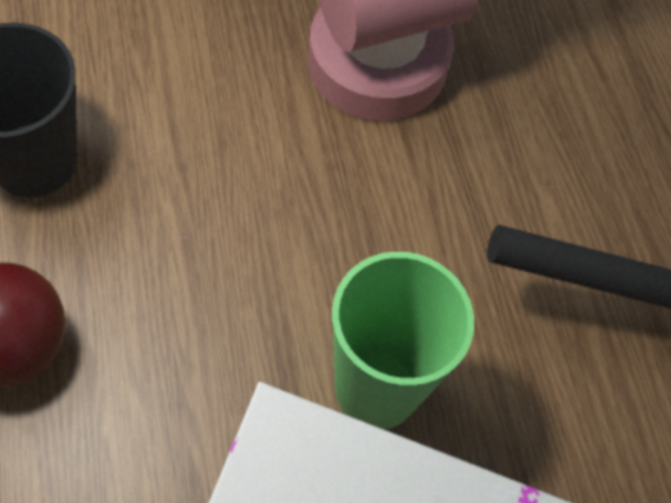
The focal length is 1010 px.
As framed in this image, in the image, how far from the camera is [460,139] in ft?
2.220

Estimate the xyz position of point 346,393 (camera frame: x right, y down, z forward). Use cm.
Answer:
(0.5, 7.6, 54.8)

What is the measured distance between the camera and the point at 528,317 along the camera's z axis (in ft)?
2.052

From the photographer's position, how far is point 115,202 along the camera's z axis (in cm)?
63.6

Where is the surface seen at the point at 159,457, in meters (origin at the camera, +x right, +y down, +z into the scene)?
(-0.099, 0.115, 0.570)

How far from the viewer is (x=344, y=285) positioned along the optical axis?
0.500m

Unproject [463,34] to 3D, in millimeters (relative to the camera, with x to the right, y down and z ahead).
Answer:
(91, -154, 715)

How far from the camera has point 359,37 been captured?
0.593 metres

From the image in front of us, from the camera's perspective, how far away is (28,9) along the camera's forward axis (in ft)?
2.281

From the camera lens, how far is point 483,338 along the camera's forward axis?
0.617 meters

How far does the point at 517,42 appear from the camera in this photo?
71.6 cm

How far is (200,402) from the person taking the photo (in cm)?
58.5
